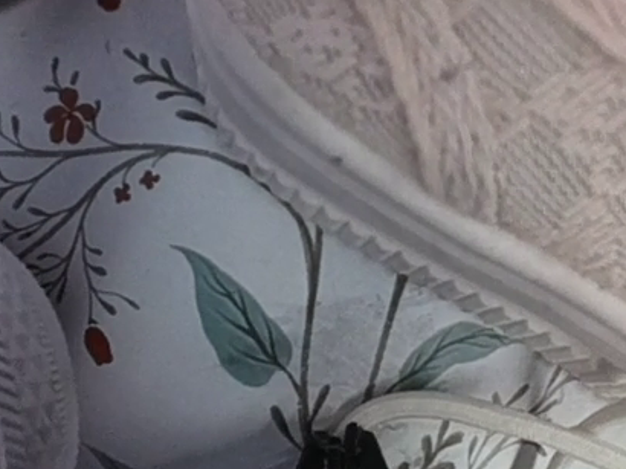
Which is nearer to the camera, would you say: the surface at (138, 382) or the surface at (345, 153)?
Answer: The surface at (345, 153).
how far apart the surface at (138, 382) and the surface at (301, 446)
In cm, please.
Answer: 3.6cm.
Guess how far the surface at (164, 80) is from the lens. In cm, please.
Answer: 10.6cm.
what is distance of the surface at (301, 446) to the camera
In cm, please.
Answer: 10.0cm.
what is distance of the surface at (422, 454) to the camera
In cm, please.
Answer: 10.0cm.
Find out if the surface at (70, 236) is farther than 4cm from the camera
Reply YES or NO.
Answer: YES.
